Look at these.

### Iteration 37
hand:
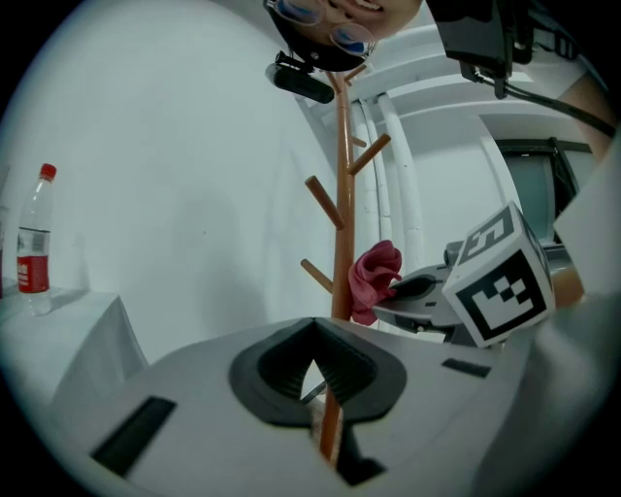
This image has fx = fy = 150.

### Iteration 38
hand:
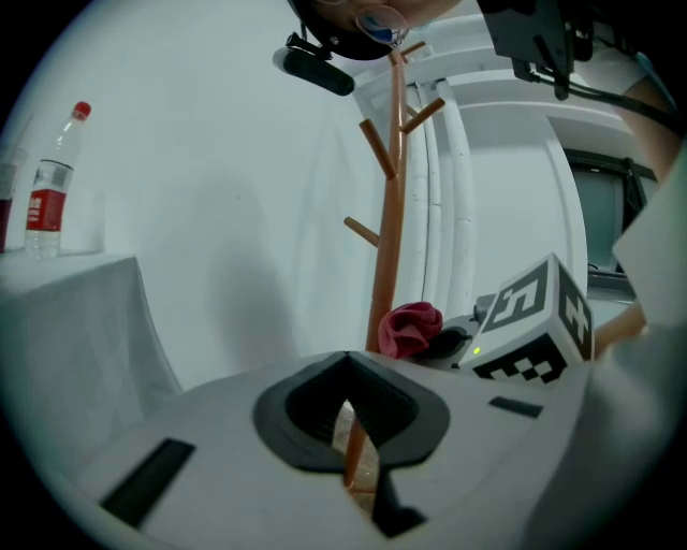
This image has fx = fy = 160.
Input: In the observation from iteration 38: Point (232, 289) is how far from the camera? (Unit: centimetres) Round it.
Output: ~29 cm
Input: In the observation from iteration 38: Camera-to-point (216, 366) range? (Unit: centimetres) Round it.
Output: ~27 cm
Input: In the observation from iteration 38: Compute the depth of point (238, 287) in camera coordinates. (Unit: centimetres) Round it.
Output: ~30 cm
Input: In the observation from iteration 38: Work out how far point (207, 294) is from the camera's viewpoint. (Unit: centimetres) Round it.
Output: ~26 cm
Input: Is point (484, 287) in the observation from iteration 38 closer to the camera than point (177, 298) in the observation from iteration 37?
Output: no
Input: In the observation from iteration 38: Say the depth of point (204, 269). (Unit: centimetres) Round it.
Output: ~25 cm
